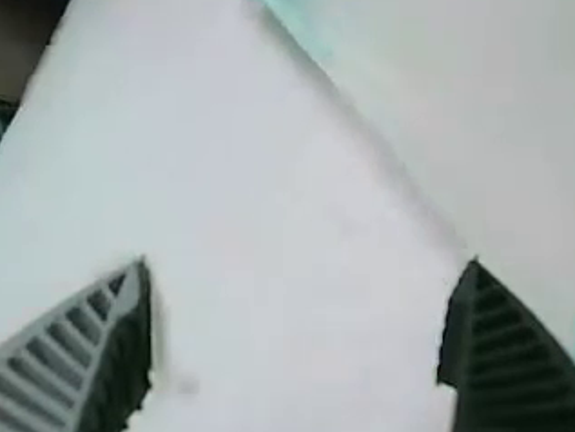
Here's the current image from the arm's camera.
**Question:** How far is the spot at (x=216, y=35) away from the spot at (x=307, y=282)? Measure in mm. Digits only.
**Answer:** 99

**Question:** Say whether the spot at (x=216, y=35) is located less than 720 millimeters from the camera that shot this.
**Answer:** yes

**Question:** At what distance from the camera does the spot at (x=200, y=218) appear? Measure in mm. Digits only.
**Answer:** 286

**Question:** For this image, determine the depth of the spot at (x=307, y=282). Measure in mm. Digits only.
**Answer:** 249

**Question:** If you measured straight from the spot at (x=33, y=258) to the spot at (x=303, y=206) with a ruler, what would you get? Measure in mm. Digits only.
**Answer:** 160

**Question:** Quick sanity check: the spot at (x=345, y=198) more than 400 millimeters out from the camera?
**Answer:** no

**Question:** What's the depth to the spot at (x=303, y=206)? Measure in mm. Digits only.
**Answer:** 254

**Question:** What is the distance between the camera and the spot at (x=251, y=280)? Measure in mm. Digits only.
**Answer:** 266

